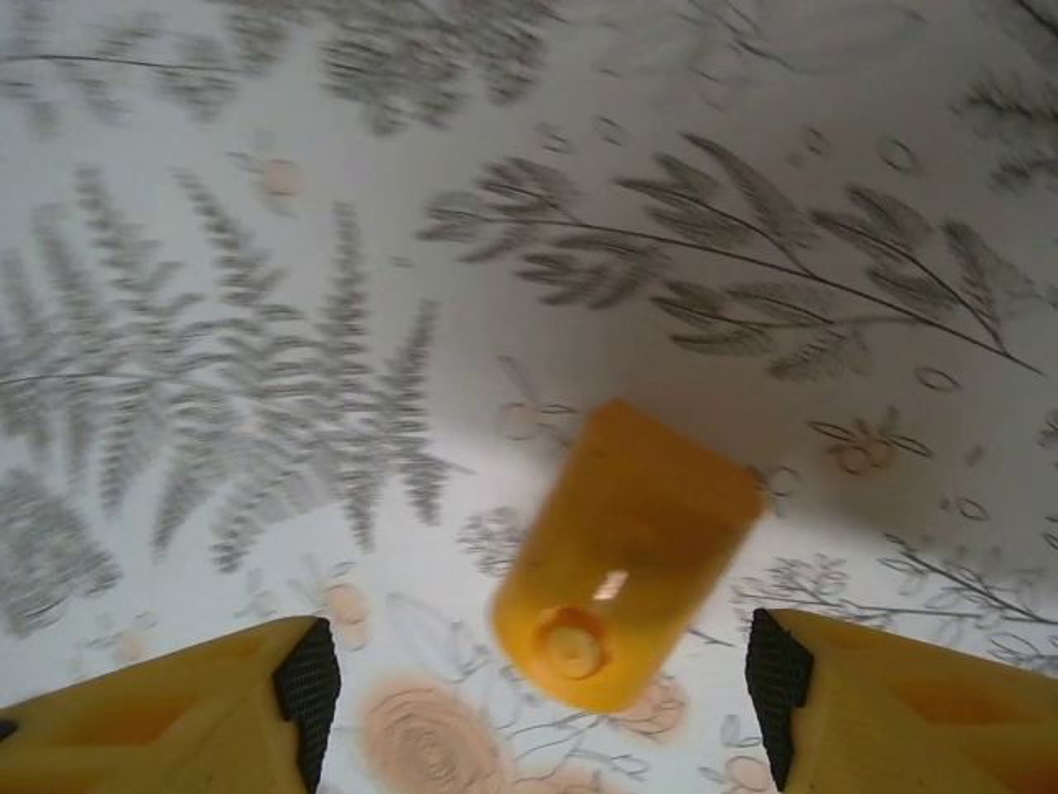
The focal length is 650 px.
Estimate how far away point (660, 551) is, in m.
0.102
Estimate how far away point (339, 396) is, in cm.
14.5
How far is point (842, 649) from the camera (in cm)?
7.6
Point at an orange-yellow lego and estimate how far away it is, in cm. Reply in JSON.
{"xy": [625, 556], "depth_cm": 10.2}
